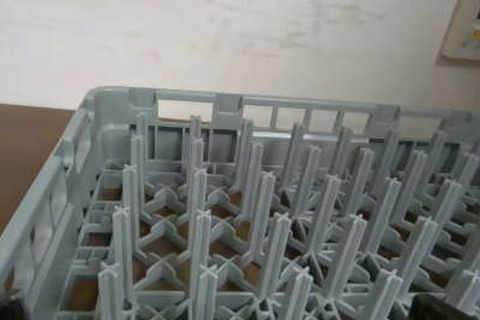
Which way must you shift to be aligned with the rack located at 318,313: left or right?
Answer: I'm going with right.
To aim at the rack located at 318,313, must I shift up or down in what my camera sees?
Answer: Move the hand down.
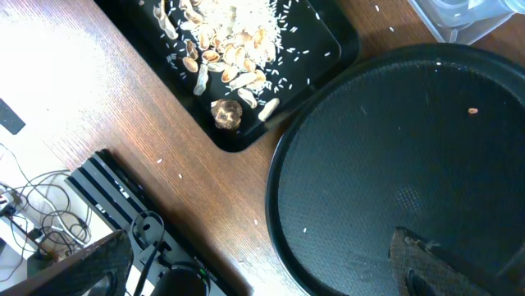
Which way must you shift to be aligned with the shallow black tray located at 239,142: left or right?
Answer: I'm going with left.
To aim at the food scraps located at 225,34, must I shift up or down in what my camera sees?
Answer: Move the hand up.
